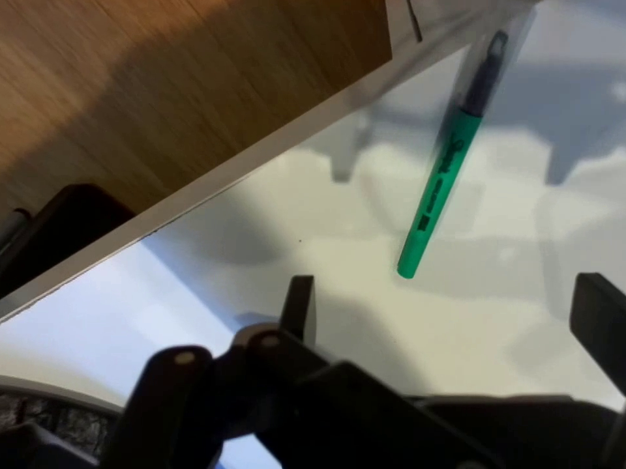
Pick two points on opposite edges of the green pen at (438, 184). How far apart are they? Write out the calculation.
True span: about 11.8 cm
Endpoints: (400, 274), (504, 32)
Span in pixels = sqrt((504 - 400)^2 + (274 - 32)^2) = 263 px
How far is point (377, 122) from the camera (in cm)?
19.6
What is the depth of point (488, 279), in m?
0.254
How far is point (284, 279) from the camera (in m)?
0.255
